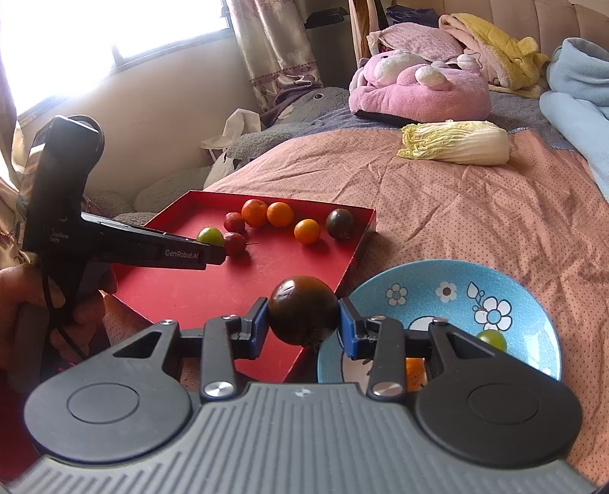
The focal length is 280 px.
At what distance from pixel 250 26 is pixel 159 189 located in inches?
42.11

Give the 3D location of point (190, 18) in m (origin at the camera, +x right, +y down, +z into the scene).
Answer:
(-0.641, -1.245, 1.150)

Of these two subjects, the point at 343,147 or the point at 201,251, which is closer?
the point at 201,251

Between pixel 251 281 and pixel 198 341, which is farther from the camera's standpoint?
pixel 251 281

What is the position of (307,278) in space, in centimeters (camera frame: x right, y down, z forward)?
(0.2, 1.9, 13.6)

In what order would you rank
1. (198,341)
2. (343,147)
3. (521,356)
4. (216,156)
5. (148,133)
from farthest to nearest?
(216,156)
(148,133)
(343,147)
(521,356)
(198,341)

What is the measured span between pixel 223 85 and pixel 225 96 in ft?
0.222

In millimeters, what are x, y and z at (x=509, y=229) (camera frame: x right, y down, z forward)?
(248, -11, 279)

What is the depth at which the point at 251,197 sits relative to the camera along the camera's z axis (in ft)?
1.374

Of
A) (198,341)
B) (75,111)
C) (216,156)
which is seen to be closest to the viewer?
(198,341)

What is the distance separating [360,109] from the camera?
65.1cm

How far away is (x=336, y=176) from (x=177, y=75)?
3.988ft

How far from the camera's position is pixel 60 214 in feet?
0.361

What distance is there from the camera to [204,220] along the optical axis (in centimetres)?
44.4

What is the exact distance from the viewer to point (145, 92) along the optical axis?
1060mm

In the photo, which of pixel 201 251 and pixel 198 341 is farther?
pixel 201 251

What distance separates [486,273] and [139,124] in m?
1.389

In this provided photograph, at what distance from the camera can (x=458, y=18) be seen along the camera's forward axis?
82.7cm

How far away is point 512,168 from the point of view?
37.3 cm

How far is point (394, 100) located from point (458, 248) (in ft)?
1.366

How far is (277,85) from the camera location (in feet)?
4.859

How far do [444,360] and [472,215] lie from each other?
0.311 meters

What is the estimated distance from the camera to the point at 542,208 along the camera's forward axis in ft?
0.920
